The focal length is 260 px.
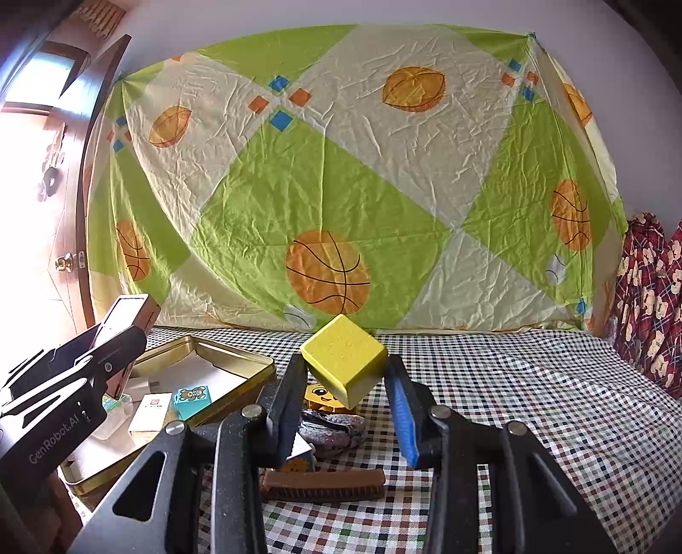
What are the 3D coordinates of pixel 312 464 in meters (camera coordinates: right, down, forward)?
(-0.027, 0.145, 0.188)

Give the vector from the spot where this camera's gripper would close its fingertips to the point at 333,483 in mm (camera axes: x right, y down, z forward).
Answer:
(-8, 103, 26)

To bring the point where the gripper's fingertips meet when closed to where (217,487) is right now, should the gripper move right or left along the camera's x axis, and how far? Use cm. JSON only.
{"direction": "left", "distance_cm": 2.9}

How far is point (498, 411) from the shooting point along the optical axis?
0.247 m

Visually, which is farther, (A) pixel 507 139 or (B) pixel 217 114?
(B) pixel 217 114

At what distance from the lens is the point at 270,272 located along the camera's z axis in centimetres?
48.2

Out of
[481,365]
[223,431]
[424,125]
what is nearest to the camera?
[223,431]

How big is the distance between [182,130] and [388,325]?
635 mm

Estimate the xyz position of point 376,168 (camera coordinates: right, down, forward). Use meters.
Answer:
(0.057, -0.222, 0.428)

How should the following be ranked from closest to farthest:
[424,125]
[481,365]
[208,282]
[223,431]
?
[223,431], [481,365], [424,125], [208,282]

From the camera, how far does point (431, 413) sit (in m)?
0.072

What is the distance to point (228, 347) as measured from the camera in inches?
13.52

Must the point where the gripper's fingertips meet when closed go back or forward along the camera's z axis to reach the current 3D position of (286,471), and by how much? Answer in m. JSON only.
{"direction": "forward", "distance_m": 0.037}

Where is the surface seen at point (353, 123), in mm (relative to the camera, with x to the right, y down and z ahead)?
(17, -316, 413)

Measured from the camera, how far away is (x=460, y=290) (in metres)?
0.458

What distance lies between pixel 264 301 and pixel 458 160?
1.540ft

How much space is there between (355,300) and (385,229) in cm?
13.8

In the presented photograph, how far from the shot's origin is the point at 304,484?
154mm

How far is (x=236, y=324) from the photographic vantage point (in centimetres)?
54.5

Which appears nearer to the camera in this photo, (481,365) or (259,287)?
(481,365)

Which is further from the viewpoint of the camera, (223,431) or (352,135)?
(352,135)

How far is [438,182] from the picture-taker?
422mm

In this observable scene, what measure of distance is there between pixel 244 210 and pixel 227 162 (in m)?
0.113

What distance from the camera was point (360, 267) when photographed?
465 millimetres

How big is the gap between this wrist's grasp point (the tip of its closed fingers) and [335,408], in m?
0.140

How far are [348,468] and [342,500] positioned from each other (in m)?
0.041

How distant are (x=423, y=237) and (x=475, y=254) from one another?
106 mm
